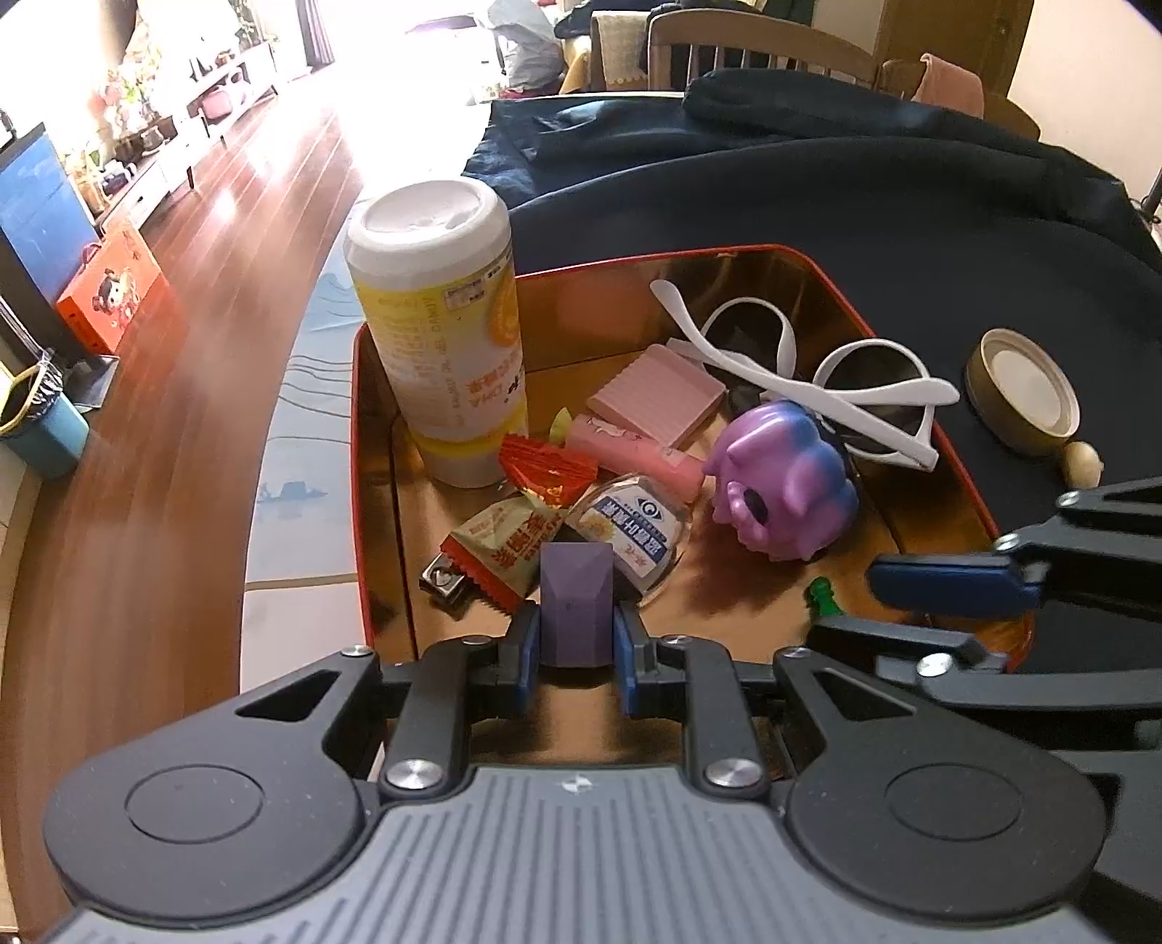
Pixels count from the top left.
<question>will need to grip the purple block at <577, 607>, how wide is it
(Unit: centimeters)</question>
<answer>2.0 cm</answer>
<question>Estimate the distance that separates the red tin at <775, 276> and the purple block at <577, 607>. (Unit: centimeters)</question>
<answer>16.2 cm</answer>
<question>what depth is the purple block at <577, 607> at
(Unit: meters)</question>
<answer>0.150 m</answer>
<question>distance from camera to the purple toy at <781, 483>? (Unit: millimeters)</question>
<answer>154 mm</answer>
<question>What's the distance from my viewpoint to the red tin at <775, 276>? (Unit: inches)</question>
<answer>8.3 in</answer>
